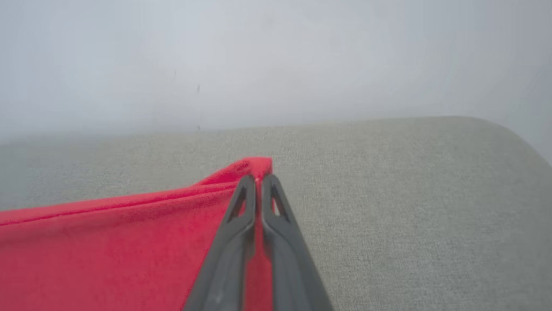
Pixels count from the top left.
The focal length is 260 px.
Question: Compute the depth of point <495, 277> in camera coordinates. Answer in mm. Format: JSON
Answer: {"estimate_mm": 208}

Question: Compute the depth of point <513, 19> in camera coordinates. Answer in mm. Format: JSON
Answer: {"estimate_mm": 407}

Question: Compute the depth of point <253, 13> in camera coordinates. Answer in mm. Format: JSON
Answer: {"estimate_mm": 418}

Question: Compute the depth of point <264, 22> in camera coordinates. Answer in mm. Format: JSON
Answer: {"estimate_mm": 426}

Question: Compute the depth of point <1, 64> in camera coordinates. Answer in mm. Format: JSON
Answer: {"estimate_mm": 474}

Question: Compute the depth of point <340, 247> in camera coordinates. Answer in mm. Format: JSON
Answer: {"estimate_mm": 237}

